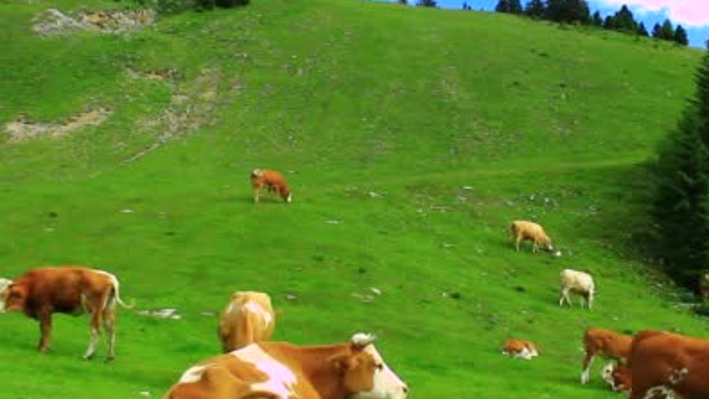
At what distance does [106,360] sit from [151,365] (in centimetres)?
107

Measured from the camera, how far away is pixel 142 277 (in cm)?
3064

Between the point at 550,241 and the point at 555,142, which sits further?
the point at 555,142

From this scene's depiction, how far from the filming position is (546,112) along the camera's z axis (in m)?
74.5

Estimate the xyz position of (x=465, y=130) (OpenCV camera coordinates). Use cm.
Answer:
(879, -545, 6959)

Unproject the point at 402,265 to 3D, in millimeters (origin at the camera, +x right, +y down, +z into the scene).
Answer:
(1945, 2621, 35374)

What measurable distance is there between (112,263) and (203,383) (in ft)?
74.4

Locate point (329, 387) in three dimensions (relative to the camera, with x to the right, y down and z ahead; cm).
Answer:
(-33, 251, 1188)

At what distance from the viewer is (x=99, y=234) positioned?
36.3 m

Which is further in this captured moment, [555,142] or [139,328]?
[555,142]

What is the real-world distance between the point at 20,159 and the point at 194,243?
26927 millimetres

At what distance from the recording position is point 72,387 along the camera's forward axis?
54.9 feet

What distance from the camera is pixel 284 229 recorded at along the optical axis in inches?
1523

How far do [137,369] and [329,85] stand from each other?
60136 mm

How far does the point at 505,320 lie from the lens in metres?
31.4

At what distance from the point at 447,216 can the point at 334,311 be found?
18632mm

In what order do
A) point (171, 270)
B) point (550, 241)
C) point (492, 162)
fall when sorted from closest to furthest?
1. point (171, 270)
2. point (550, 241)
3. point (492, 162)

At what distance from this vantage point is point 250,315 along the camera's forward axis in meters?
19.2

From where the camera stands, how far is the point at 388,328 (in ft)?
91.6

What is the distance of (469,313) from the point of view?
103ft

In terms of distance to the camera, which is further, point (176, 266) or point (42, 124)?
point (42, 124)

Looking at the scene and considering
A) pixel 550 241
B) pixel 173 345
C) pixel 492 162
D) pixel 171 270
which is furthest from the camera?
pixel 492 162

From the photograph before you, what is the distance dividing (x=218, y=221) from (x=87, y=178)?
15276 millimetres
